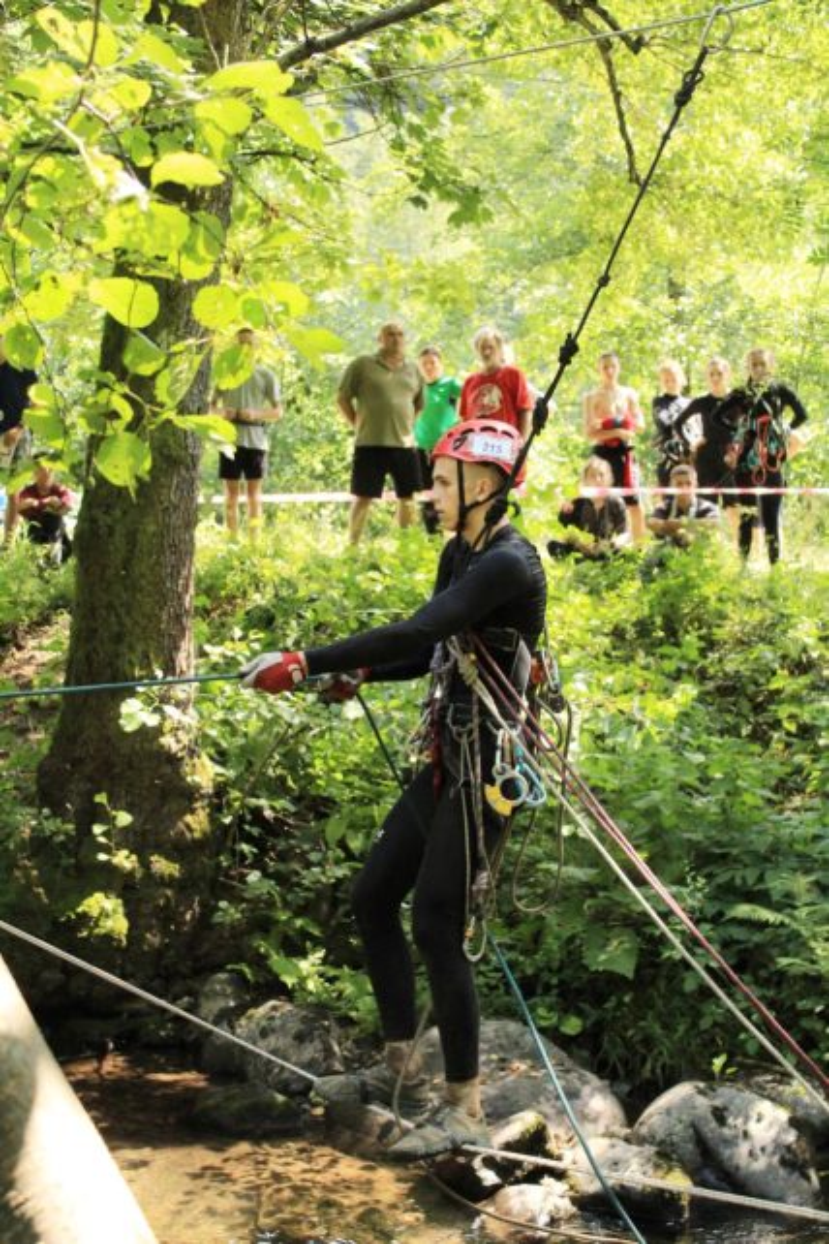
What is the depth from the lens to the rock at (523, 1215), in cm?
589.8
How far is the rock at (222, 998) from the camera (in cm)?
769.9
